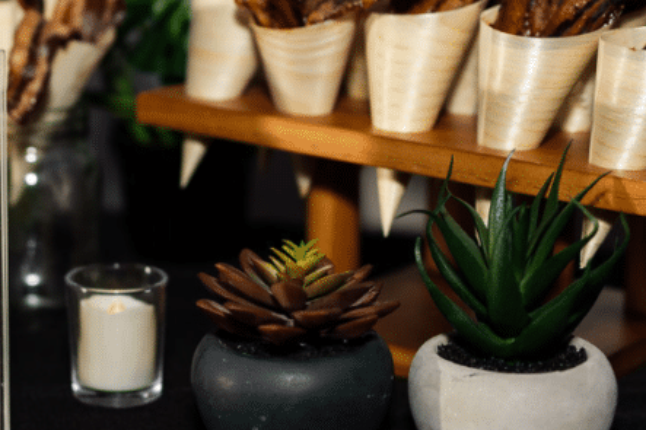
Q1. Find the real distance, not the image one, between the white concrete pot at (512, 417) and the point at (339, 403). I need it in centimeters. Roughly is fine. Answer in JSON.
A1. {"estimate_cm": 7}

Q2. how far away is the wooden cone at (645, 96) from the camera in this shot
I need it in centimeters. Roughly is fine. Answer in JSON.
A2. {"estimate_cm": 89}

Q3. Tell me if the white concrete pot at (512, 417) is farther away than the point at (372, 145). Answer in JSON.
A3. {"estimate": false}

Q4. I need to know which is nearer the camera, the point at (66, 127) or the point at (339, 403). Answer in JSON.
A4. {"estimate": "point at (339, 403)"}

